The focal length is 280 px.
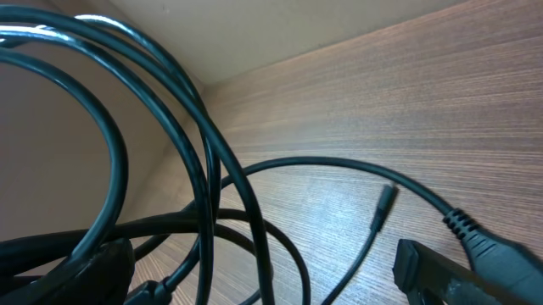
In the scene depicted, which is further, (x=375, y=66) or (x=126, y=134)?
(x=126, y=134)

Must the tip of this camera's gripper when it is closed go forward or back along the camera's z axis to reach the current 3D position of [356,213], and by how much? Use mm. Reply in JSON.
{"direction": "forward", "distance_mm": 202}

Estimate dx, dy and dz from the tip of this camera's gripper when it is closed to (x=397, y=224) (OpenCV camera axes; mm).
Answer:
(123, 34, 167)

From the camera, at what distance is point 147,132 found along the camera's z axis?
32.39 inches

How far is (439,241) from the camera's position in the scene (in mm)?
230

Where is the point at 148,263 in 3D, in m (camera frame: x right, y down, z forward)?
(-0.237, 0.221, 0.538)

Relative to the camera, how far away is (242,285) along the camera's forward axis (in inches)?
13.67

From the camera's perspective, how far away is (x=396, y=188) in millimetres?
282

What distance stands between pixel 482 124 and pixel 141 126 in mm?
804

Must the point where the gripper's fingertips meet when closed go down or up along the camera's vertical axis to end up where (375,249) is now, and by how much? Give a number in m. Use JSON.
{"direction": "down", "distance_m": 0.059}

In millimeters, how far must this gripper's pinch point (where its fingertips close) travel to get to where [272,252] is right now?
266

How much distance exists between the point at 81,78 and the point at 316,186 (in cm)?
70.7

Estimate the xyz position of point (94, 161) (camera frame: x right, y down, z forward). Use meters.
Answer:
(-0.474, 0.026, 0.744)

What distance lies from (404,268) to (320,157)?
0.936 feet

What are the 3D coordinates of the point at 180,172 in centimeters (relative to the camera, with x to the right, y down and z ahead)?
(-21.8, 5.0, 67.8)

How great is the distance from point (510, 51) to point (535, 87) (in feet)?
0.19

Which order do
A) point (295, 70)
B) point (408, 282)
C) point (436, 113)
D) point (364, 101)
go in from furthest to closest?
point (295, 70) → point (364, 101) → point (436, 113) → point (408, 282)

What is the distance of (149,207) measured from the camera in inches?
27.11

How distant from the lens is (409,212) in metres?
0.26

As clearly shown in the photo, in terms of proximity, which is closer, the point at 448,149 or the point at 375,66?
the point at 448,149

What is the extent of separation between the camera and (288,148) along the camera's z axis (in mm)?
440

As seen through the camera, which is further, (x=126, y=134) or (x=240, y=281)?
(x=126, y=134)

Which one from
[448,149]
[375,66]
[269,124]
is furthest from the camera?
[269,124]

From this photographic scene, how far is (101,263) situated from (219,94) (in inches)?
29.78

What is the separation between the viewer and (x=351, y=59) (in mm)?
458

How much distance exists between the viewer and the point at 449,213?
234 millimetres
